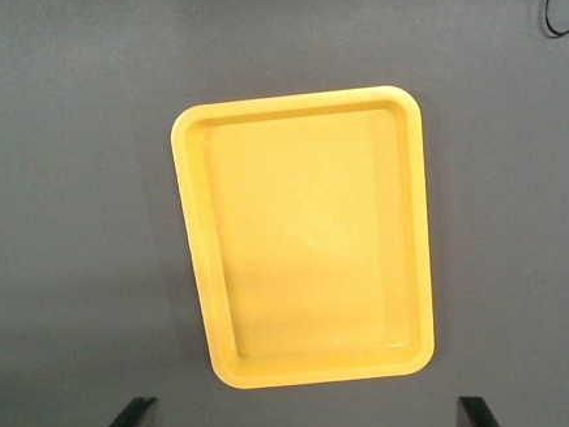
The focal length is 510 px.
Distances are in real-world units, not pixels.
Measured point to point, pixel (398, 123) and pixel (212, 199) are 225 mm apart.
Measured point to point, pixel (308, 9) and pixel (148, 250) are 326 mm apart.
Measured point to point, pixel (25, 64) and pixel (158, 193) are 196 mm apart.
